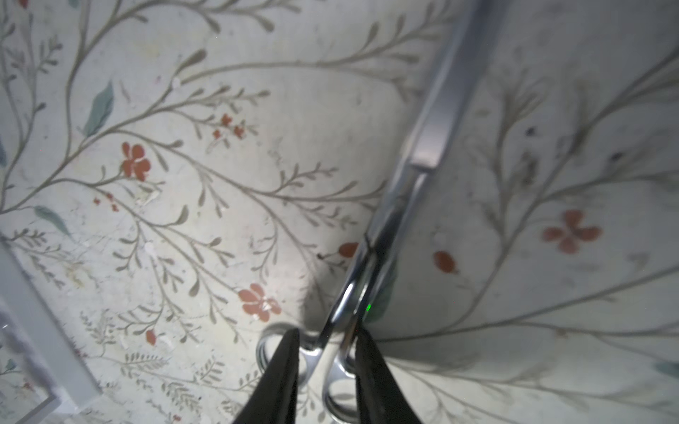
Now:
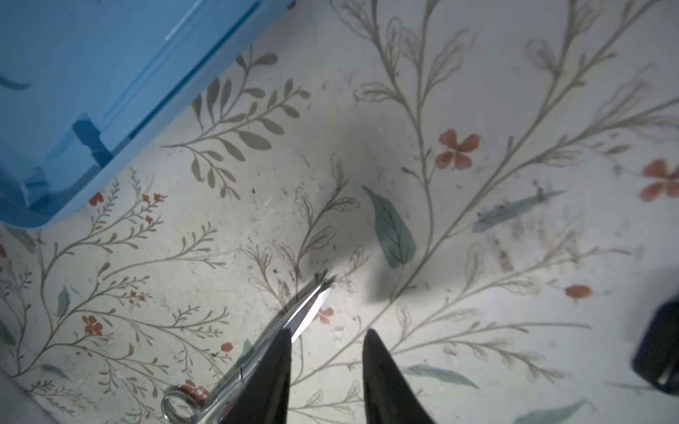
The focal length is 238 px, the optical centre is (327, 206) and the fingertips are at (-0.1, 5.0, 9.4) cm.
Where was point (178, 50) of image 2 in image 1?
out of view
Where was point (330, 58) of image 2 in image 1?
out of view
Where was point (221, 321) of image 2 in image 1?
[364, 204]
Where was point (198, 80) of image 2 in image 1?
out of view
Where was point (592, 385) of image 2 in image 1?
out of view
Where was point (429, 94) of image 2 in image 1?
out of view
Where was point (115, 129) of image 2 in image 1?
out of view
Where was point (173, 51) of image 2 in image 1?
out of view
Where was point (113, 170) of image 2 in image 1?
out of view
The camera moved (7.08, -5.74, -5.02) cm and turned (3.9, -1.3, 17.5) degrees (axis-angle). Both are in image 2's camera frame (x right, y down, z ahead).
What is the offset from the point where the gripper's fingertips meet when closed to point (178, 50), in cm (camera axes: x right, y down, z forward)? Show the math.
Same point in image 1: out of view, so can't triangulate
Estimated depth ~ 8.3 cm
Right of the camera ~ -5.2 cm
Down from the camera ~ -5.1 cm
From the fingertips = (right, down, depth) - fingertips = (-5.2, -5.1, 8.3) - (-0.1, 5.0, 9.4) = (-5.1, -10.1, -1.1) cm
Is that point where the fingertips would close? no
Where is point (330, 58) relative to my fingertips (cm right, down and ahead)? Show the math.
Same point in image 1: out of view, so can't triangulate
Estimated depth ~ 8.1 cm
Right of the camera ~ 0.1 cm
Down from the camera ~ -4.7 cm
From the fingertips = (right, down, depth) - fingertips = (0.1, -4.7, 8.1) - (-0.1, 5.0, 9.4) = (0.2, -9.7, -1.3) cm
Is that point where the fingertips would close? no
